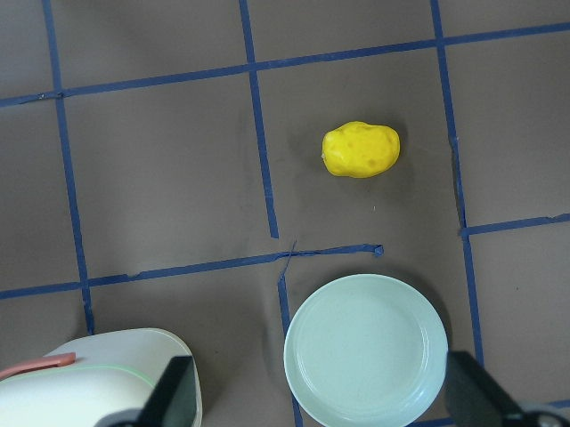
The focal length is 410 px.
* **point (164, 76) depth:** 51.0 centimetres.
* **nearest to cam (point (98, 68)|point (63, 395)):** Point (63, 395).
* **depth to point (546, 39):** 51.3 centimetres.
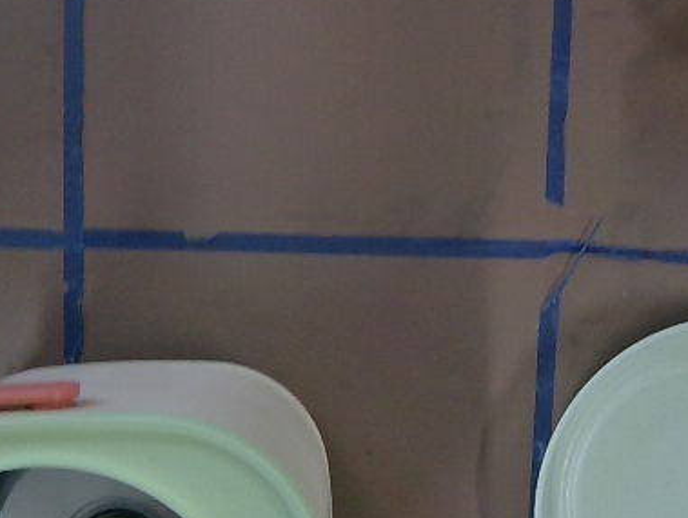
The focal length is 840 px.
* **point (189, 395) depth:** 34.3 centimetres.
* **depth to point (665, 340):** 41.7 centimetres.
